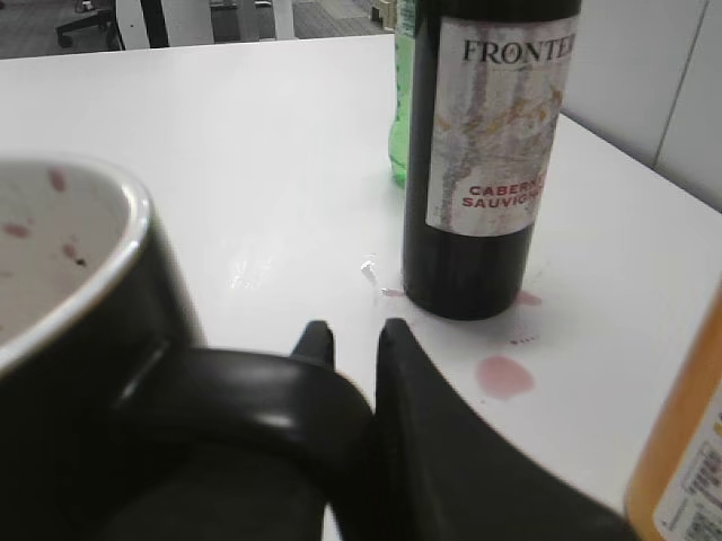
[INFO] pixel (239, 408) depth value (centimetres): 7.0
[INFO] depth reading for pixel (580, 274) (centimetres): 28.6
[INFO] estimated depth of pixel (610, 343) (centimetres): 24.4
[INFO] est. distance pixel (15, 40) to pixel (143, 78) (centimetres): 336.3
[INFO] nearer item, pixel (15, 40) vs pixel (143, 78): pixel (143, 78)
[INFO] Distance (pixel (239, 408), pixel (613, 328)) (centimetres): 22.4
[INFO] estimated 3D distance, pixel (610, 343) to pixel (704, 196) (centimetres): 17.2
